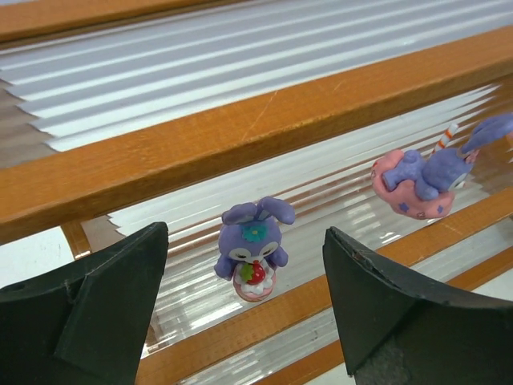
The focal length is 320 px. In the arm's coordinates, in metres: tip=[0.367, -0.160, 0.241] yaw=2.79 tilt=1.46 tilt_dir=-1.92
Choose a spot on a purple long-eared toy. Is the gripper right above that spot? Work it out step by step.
Purple long-eared toy: pixel (250, 236)
Going straight down, the gripper lands at: (244, 232)
Error right in the image ≈ 0.004 m
Error up in the image ≈ 0.005 m
Image right, in the arm's axes = (cos(yaw), sin(yaw)) = (cos(2.79), sin(2.79)) = (-0.939, 0.344)
Image up, in the arm's axes = (-sin(yaw), cos(yaw)) = (-0.344, -0.939)
Move = error right × image right + error up × image up = 0.004 × (-0.939, 0.344) + 0.005 × (-0.344, -0.939) = (-0.005, -0.003) m
New position = tip + move = (0.367, -0.160) + (-0.005, -0.003) = (0.362, -0.163) m
Length of the move = √((-0.005)² + (-0.003)²) = 0.006 m
Lined up (within 0.02 m)? 0.006 < 0.02, so yes
